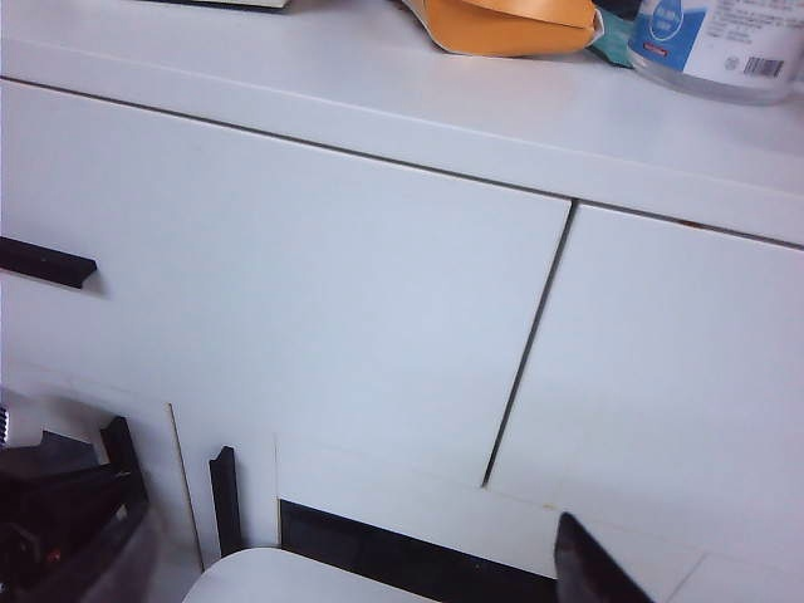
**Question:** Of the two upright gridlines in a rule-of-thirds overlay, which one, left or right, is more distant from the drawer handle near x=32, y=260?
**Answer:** right

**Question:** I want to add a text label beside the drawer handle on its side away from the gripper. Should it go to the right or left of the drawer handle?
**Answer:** left

